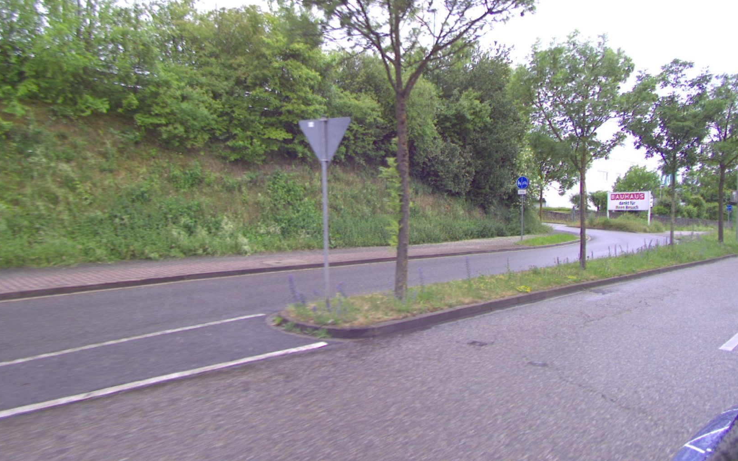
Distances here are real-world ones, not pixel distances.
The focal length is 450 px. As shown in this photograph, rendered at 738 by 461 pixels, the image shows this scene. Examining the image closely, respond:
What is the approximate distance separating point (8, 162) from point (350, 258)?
30.0ft

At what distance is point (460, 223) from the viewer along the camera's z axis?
77.2ft

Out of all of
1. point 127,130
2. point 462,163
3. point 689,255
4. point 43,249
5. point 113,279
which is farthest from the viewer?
point 462,163

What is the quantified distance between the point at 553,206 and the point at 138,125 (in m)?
53.1

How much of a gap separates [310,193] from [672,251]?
1430 cm

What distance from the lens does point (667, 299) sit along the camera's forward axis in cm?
956

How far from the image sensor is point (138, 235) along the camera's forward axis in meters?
11.8

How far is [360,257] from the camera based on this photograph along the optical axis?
13372 millimetres

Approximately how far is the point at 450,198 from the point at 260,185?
12.2m

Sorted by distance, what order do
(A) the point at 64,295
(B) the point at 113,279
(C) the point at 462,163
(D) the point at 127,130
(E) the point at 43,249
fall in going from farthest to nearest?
(C) the point at 462,163 > (D) the point at 127,130 > (E) the point at 43,249 > (B) the point at 113,279 > (A) the point at 64,295

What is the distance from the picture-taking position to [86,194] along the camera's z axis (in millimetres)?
11686

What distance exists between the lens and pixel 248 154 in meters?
16.7

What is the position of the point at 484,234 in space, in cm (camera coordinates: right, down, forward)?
(637, 20, 2552)

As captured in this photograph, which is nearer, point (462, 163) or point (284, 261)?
point (284, 261)

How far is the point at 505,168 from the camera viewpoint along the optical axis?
26382mm

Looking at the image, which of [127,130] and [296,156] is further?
[296,156]

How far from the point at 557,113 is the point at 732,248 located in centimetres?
1788

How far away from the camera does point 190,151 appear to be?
15.1 metres

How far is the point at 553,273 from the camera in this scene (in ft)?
37.7

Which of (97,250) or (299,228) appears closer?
(97,250)

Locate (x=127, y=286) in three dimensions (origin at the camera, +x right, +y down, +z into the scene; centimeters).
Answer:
(-463, 104, 836)

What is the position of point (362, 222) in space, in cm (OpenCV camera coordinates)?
(-26, -34, 1840)

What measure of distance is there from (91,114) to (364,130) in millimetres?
10839
